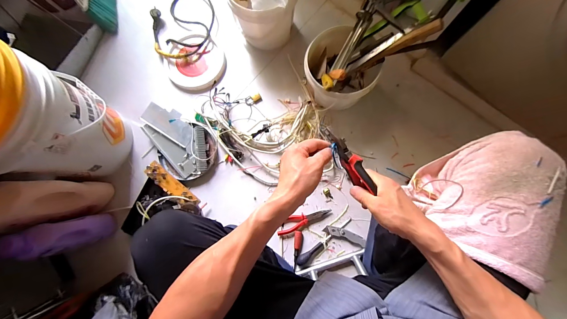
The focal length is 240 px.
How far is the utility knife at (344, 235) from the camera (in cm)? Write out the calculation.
Edge pixels: (324, 227), (366, 243)
Actual size across the view ≈ 14.2 cm
Size in the image = sqrt((366 - 324)^2 + (243 - 227)^2) = 45 px
Depth = focal length * actual size / size in the image = 240 * 14.2 / 45 = 75.7 cm
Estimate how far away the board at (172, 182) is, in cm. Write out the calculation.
Edge pixels: (151, 162), (198, 204)
Actual size across the view ≈ 21.5 cm
Size in the image = sqrt((198 - 151)^2 + (204 - 162)^2) = 63 px
Depth = focal length * actual size / size in the image = 240 * 21.5 / 63 = 81.9 cm
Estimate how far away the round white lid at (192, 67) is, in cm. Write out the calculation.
Edge pixels: (163, 62), (226, 62)
Actual size across the view ≈ 23.8 cm
Size in the image = 226 - 163 = 63 px
Depth = focal length * actual size / size in the image = 240 * 23.8 / 63 = 90.7 cm
